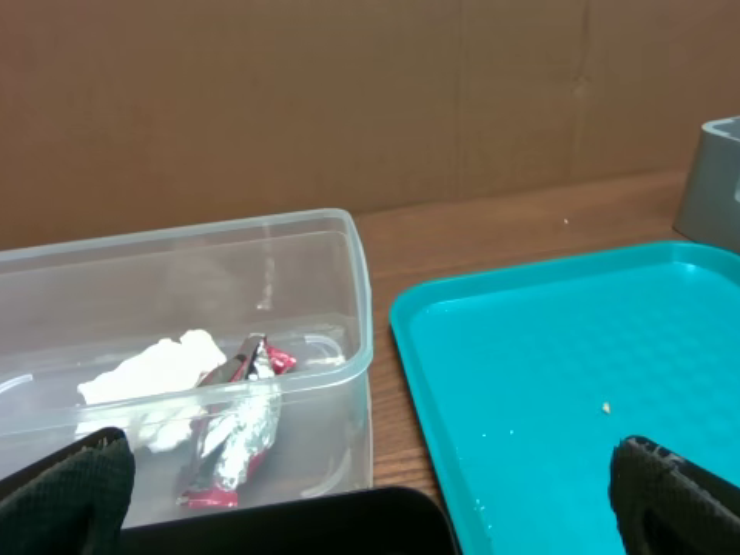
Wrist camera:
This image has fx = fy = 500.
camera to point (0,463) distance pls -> 0.216 m.
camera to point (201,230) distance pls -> 0.363 m.
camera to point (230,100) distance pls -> 0.539 m.
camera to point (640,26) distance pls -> 0.552 m.
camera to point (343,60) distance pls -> 0.532 m.
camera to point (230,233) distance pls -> 0.361 m.
